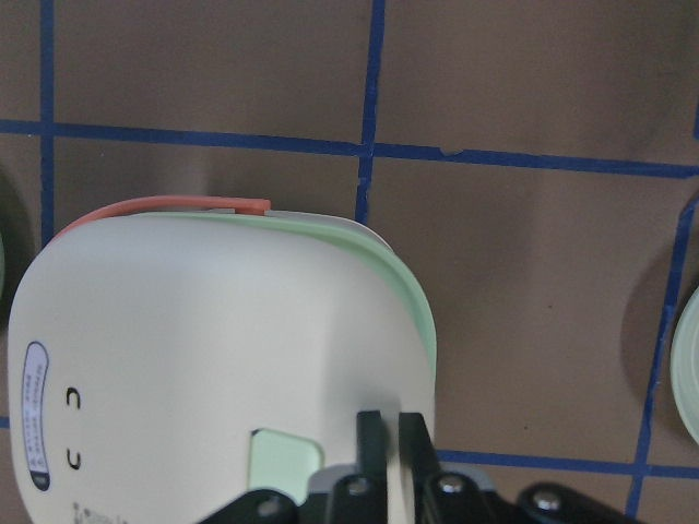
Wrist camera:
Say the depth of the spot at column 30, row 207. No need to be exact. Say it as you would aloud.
thirty-nine centimetres
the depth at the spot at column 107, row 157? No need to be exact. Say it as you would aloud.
thirty-eight centimetres
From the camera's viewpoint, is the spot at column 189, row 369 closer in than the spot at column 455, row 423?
yes
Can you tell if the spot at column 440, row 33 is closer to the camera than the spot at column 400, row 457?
no
